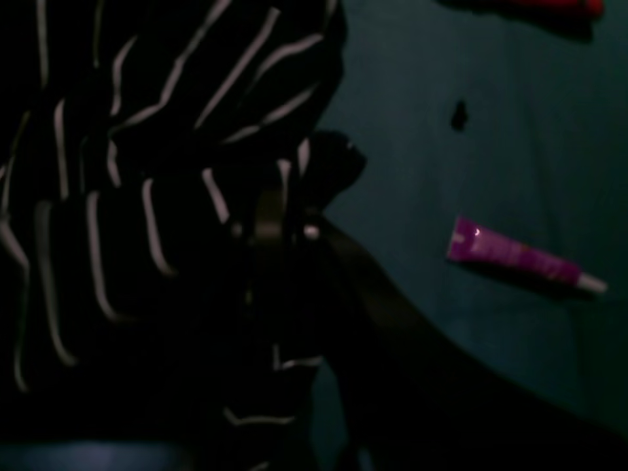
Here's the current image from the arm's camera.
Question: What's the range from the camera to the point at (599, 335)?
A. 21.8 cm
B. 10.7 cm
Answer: A

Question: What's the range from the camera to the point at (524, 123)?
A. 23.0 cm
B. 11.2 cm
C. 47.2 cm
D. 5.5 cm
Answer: A

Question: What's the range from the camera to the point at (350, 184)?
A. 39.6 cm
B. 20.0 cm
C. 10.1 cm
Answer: B

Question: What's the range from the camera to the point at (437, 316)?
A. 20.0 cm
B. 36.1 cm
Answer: A

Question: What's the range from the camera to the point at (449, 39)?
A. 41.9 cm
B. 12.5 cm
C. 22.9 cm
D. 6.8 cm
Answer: C

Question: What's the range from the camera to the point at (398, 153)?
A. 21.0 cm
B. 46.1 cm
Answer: A

